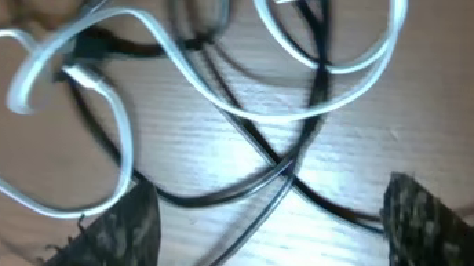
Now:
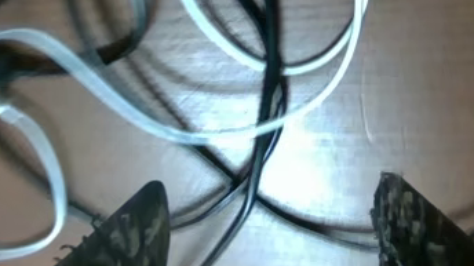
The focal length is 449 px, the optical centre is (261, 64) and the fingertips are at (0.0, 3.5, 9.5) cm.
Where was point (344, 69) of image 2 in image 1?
[380, 73]
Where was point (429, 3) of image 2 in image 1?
[449, 25]
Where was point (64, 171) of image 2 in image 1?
[133, 143]
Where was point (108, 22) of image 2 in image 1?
[193, 21]
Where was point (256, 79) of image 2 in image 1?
[308, 76]
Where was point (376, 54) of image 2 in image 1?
[405, 64]
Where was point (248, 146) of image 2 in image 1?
[293, 133]
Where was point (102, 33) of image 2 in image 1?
[188, 29]
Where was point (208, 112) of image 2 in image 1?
[265, 100]
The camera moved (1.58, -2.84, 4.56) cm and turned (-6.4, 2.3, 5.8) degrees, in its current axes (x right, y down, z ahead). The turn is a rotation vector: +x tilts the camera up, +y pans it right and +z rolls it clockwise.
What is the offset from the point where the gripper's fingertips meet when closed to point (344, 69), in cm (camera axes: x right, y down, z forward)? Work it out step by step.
Match in image 1: (380, 73)
Lens distortion: small
Corrected for the turn = (380, 73) rotated by (6.4, -2.3, -5.8) degrees = (359, 12)
Shift in y = 12 - 69 = -57 px
Pixels from centre = 12 - 64 = -52 px
Depth = (focal length * move down - pixels from centre * move ahead) / shift = (449 * (-2.84) - (-52) * 4.56) / (-57) = (-1275.16 - (-237.12)) / (-57) = -1038.04 / (-57) = 18.2 cm
Right of the camera = (x - centre x) * depth / focal length = (344 - 261) * 18.2 / 449 = 3.4 cm
Down from the camera = (y - centre y) * depth / focal length = (69 - 64) * 18.2 / 449 = 0.2 cm
From the fingertips = (right, down, depth) - fingertips = (3.4, 0.2, 18.2) - (0.0, 3.5, 9.5) = (3.4, -3.3, 8.7) cm
Between the fingers? no
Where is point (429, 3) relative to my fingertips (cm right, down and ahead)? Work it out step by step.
Match in image 1: (449, 25)
Lens distortion: small
Corrected for the turn = (449, 25) rotated by (6.4, -2.3, -5.8) degrees = (424, -43)
Shift in y = -43 - 3 = -46 px
Pixels from centre = -43 - 64 = -107 px
Depth = (focal length * move down - pixels from centre * move ahead) / shift = (449 * (-2.84) - (-107) * 4.56) / (-46) = (-1275.16 - (-487.92)) / (-46) = -787.24 / (-46) = 17.1 cm
Right of the camera = (x - centre x) * depth / focal length = (429 - 261) * 17.1 / 449 = 6.4 cm
Down from the camera = (y - centre y) * depth / focal length = (3 - 64) * 17.1 / 449 = -2.3 cm
From the fingertips = (right, down, depth) - fingertips = (6.4, -2.3, 17.1) - (0.0, 3.5, 9.5) = (6.4, -5.8, 7.6) cm
Between the fingers? no
